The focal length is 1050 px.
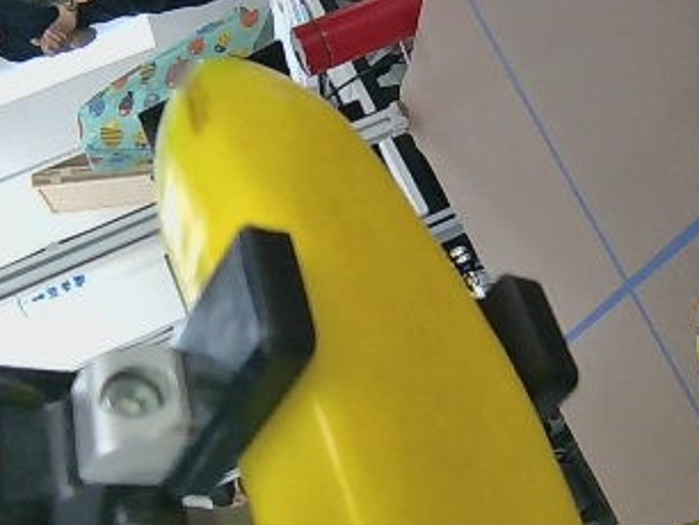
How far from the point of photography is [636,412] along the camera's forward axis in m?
1.103

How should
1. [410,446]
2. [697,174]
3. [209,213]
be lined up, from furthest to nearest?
[697,174] → [209,213] → [410,446]

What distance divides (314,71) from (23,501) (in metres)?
1.223

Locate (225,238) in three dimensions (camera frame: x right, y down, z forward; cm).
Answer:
(-1.8, -0.4, 15.8)

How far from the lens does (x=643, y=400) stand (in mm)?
1069

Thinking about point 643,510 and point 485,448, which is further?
point 643,510

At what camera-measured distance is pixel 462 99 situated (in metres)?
1.200

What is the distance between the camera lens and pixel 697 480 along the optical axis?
1023mm

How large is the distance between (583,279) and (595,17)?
0.340 metres

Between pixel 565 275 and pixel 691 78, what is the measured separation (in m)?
0.422

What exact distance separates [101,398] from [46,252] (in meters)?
1.290

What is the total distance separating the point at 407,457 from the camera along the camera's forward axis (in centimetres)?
13.5

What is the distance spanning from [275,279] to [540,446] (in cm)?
4.4

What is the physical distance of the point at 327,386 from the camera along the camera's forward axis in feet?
0.455

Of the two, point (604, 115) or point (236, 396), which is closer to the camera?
point (236, 396)

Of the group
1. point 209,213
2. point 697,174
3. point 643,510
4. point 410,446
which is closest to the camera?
point 410,446

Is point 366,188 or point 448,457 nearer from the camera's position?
point 448,457

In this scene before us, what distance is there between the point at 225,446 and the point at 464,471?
3.4cm

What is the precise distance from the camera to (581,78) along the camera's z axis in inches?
35.27

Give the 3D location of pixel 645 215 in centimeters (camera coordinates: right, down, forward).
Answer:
(25.2, -4.0, 88.7)

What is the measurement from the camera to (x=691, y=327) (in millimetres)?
896

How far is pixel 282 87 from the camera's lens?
18.1cm

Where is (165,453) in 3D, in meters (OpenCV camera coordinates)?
(-0.025, 0.026, 0.143)
